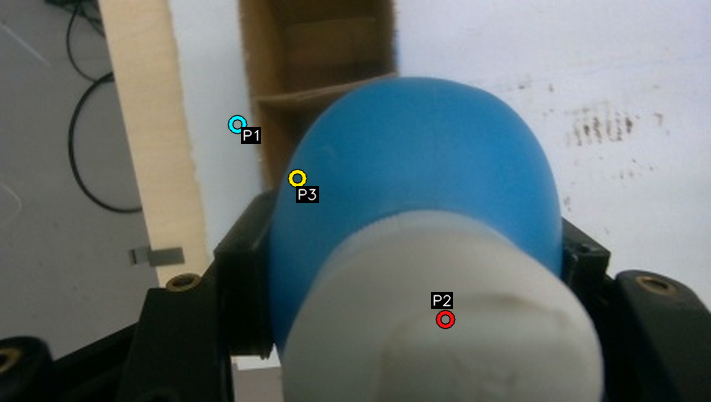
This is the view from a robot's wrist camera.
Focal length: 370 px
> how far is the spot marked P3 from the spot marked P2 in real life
Roughly 50 mm.
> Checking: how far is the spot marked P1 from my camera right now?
417 mm, roughly.
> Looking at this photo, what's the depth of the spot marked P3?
89 mm from the camera.
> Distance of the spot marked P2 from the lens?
Close to 54 mm.
